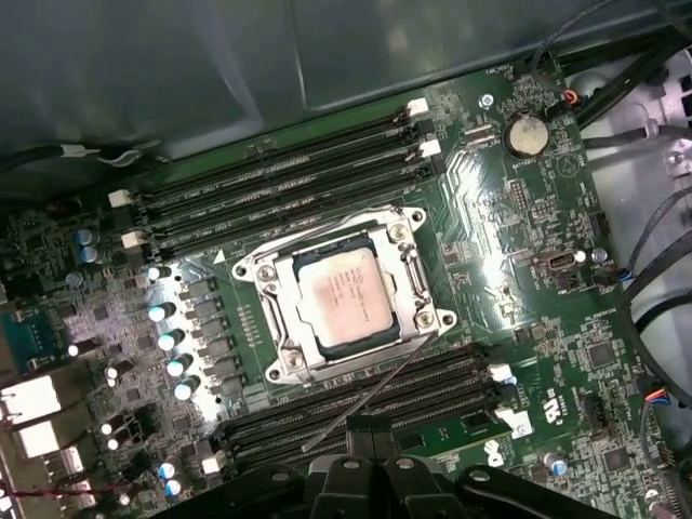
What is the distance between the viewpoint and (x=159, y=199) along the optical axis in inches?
8.40

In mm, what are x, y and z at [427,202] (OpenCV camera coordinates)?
(43, -32, 222)

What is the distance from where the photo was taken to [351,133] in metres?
0.215

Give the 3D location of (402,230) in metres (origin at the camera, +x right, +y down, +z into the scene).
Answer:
(0.029, -0.017, 0.215)

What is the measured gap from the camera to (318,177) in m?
0.218

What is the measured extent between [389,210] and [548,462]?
0.159 metres

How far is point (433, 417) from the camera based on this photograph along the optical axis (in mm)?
220

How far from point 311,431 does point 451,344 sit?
0.280 ft

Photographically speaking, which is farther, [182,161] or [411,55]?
[182,161]

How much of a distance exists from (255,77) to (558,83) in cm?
16.1

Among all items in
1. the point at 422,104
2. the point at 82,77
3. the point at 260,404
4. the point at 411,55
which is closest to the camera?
the point at 82,77

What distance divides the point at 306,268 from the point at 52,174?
0.391 feet

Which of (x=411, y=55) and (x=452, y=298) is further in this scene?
(x=452, y=298)

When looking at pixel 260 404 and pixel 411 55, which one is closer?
pixel 411 55

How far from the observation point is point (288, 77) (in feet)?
0.540

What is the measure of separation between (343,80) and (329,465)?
15.2cm

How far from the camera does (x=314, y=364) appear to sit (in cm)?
21.6

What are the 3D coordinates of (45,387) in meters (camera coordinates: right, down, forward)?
(-0.132, 0.055, 0.189)

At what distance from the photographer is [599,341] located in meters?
0.228

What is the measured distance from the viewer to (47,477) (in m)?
0.202

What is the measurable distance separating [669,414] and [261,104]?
0.274 m

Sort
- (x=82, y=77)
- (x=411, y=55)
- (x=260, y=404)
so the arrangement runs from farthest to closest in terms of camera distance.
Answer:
(x=260, y=404) → (x=411, y=55) → (x=82, y=77)

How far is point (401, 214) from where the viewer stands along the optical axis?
0.707 feet
